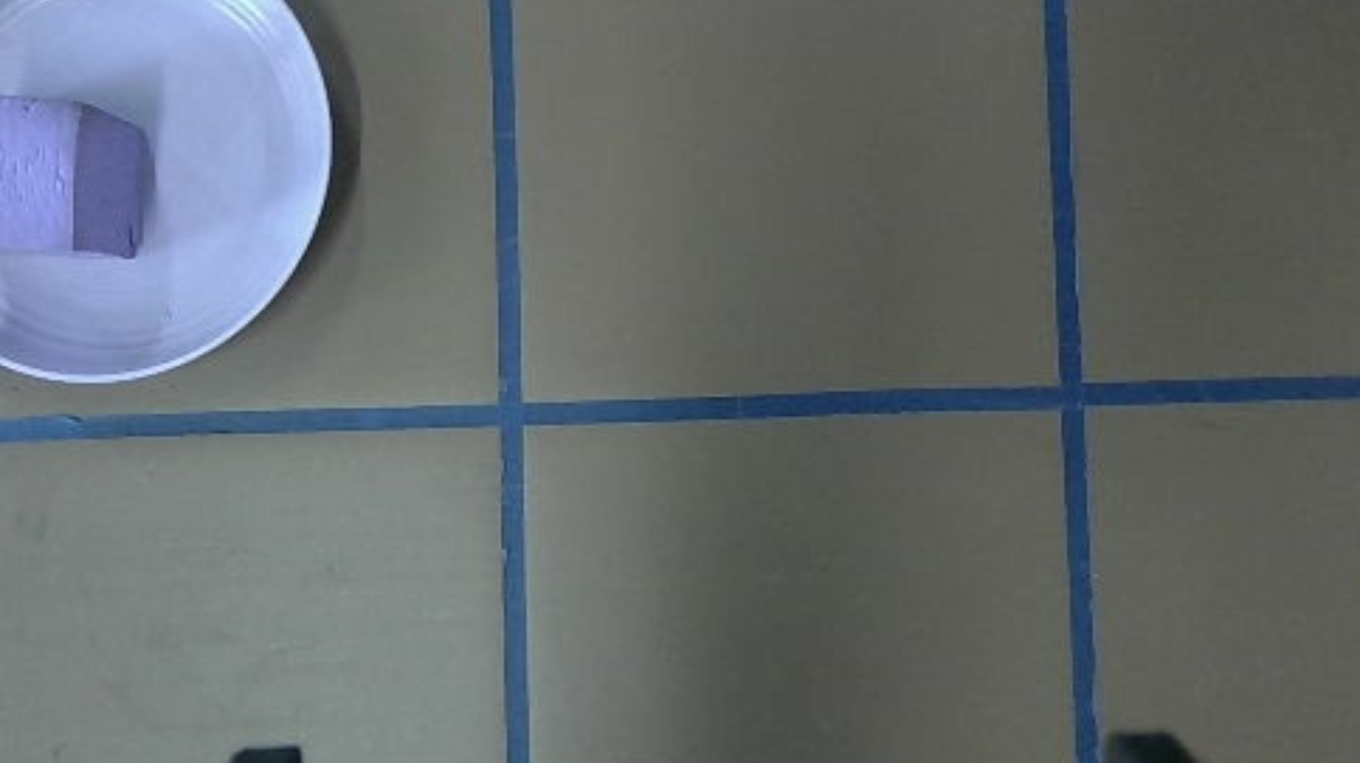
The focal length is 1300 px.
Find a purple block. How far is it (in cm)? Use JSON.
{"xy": [43, 175], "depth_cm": 50.5}
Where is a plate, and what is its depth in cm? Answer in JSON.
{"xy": [130, 18], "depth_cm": 57.2}
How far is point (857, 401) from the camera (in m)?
0.559
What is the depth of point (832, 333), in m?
0.561
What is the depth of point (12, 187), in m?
0.506
